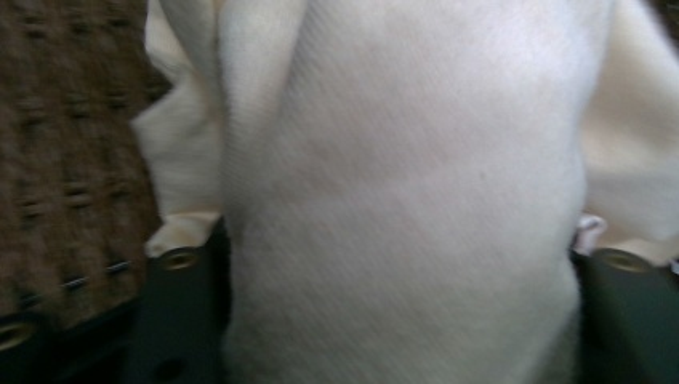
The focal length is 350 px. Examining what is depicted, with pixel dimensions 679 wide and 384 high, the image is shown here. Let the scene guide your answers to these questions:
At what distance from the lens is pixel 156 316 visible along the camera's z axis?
0.204ft

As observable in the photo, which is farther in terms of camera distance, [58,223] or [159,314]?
[58,223]

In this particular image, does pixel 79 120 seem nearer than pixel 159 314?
No

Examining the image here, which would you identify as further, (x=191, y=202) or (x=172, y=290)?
(x=191, y=202)

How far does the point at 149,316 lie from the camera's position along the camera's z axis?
0.062 m

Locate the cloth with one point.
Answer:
(401, 175)

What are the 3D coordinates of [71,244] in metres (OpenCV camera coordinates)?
(-0.077, 0.015, 0.099)

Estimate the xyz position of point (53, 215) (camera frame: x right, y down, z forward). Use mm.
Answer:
(-81, 7, 98)

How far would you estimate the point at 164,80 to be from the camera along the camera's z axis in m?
0.104

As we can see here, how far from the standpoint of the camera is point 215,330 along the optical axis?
0.199 feet

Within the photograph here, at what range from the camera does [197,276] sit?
0.237 ft

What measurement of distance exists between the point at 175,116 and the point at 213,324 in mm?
56

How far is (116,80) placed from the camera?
106 millimetres

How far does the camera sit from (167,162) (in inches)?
3.61

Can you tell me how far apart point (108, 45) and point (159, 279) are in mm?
80

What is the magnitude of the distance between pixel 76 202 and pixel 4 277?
0.084ft

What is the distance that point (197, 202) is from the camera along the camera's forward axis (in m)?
0.094

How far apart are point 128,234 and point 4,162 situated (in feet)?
0.123
